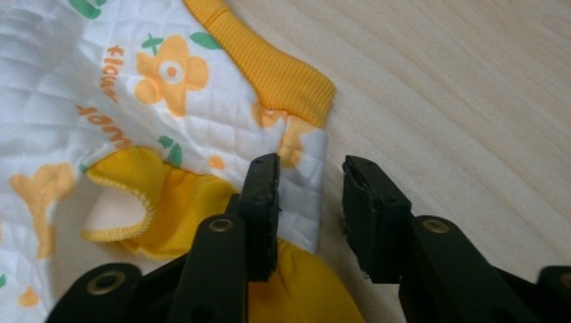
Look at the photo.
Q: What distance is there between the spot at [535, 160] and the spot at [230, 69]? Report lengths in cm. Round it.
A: 12 centimeters
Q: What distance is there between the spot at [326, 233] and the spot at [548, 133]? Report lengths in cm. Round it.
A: 10 centimeters
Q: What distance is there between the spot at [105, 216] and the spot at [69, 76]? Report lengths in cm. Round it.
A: 4 centimeters
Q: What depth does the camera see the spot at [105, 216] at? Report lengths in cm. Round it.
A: 8 centimeters
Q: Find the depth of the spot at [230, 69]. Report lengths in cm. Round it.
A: 10 centimeters
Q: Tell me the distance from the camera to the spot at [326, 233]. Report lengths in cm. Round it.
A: 11 centimeters
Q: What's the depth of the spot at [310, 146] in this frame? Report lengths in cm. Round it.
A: 9 centimeters
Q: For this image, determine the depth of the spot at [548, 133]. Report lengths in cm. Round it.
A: 11 centimeters
